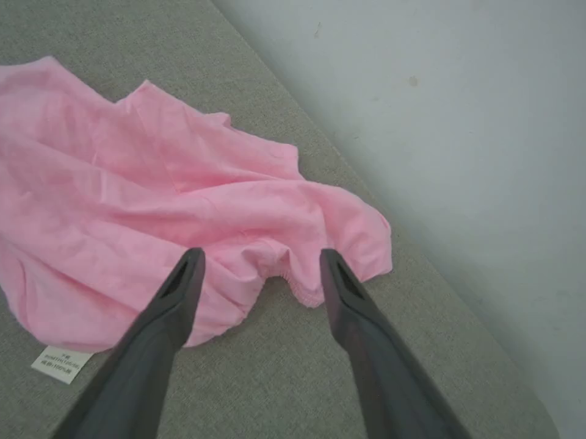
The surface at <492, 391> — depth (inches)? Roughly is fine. 12 inches
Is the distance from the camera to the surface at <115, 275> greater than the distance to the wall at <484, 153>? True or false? False
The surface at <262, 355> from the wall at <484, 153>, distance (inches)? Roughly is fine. 10 inches
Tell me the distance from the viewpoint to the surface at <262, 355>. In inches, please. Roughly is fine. 9 inches
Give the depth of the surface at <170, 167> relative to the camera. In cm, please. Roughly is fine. 23 centimetres
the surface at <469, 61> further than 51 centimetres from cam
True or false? False
